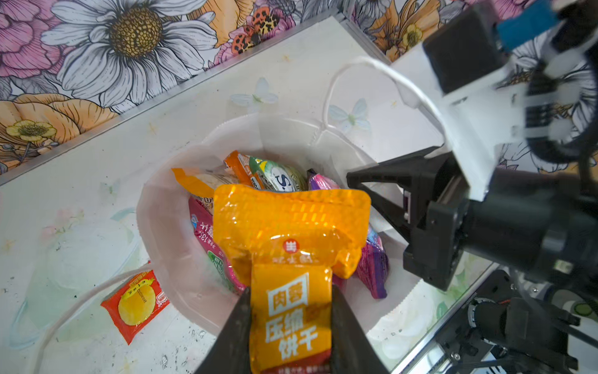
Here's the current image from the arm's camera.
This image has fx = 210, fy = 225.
The snack packet seen at (291, 226) closer than 200 mm to the lens?
(1) Yes
(2) No
(1)

What's the distance from my viewpoint to the spot at pixel (249, 64)?
(1) 1137 mm
(2) 546 mm
(2)

Give the depth of the spot at pixel (348, 160) relative to the camera.
(1) 211 mm
(2) 96 mm
(1)

Say the depth of the spot at pixel (57, 81).
(1) 371 mm
(2) 115 mm
(3) 207 mm
(1)

